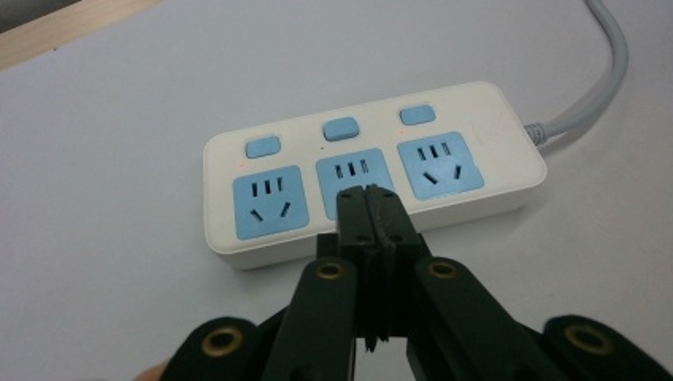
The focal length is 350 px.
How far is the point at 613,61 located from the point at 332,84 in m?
0.195

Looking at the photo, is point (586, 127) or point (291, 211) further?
point (586, 127)

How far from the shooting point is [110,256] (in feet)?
0.619

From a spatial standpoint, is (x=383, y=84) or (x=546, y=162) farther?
(x=383, y=84)

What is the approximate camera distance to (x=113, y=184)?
0.692 ft

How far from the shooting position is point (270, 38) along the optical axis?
27.0 centimetres

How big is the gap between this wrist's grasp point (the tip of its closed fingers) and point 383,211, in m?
0.018

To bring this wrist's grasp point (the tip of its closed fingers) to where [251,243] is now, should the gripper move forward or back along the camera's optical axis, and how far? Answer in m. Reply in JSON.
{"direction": "forward", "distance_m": 0.043}

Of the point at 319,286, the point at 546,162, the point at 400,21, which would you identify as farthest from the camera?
the point at 400,21

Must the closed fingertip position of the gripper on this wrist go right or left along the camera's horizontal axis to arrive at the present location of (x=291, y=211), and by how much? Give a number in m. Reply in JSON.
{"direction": "left", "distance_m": 0.031}

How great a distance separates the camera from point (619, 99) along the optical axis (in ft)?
0.733

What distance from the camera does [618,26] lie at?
0.824 feet

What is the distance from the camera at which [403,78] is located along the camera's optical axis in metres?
0.242

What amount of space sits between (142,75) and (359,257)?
0.837 ft

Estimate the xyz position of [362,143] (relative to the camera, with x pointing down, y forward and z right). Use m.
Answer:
(-0.024, 0.179, 0.013)

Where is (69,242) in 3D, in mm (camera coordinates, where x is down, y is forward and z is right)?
(29, 194, -152)

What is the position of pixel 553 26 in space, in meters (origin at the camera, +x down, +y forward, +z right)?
(-0.125, 0.260, 0.165)

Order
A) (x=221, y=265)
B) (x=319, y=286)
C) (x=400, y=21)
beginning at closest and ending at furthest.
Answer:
(x=319, y=286) < (x=221, y=265) < (x=400, y=21)

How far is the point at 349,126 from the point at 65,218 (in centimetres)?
17.6

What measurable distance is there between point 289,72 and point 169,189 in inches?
4.61

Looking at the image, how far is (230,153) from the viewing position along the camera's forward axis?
0.595 feet

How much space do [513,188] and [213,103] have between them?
19.6 cm

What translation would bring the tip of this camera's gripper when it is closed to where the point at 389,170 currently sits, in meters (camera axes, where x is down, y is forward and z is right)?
(-0.017, 0.057, 0.017)

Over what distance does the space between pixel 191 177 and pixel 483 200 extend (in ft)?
0.546

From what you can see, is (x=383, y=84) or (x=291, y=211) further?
(x=383, y=84)

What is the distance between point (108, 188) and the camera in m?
0.210

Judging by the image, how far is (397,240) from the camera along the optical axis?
8.3 cm
